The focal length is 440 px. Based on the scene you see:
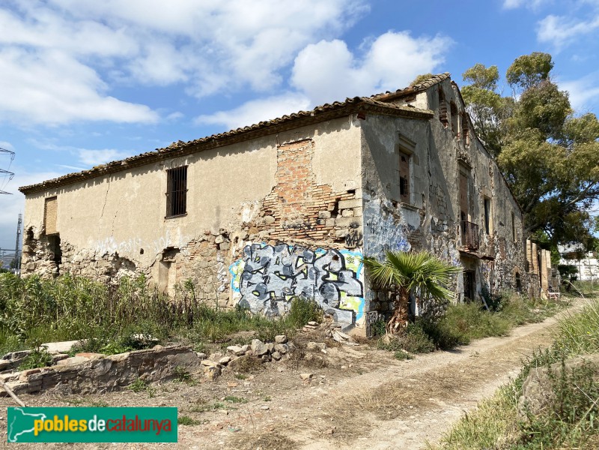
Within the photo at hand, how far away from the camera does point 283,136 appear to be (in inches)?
431

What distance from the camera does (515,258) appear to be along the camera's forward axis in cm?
2116

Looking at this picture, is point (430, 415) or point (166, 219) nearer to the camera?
point (430, 415)

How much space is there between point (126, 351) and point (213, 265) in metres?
5.88

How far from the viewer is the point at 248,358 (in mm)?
7023

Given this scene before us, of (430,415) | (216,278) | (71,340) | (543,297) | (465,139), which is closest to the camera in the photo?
(430,415)

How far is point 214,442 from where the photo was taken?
13.7 feet

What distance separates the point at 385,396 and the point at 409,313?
5.34 meters

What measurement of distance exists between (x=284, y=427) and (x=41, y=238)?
16.0 meters

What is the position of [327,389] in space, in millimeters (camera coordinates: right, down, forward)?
(398, 2331, 6230)

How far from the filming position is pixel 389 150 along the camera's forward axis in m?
10.8

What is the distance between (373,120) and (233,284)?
17.7 ft

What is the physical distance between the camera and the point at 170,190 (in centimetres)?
1328

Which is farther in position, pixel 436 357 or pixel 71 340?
pixel 436 357

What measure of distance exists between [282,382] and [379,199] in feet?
16.9

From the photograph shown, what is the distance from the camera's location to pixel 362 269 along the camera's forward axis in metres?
9.44

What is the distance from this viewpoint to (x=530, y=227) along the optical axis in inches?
1056

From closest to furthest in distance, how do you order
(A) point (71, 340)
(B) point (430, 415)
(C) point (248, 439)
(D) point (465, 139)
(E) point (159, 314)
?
(C) point (248, 439) → (B) point (430, 415) → (A) point (71, 340) → (E) point (159, 314) → (D) point (465, 139)

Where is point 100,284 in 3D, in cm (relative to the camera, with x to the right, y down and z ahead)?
(-404, 121, 892)

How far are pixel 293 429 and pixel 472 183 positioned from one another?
14355mm

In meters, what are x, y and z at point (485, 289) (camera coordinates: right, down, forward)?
(6.91, 2.38, 16.33)

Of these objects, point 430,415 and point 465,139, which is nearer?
point 430,415

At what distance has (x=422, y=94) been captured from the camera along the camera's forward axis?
12.7 m
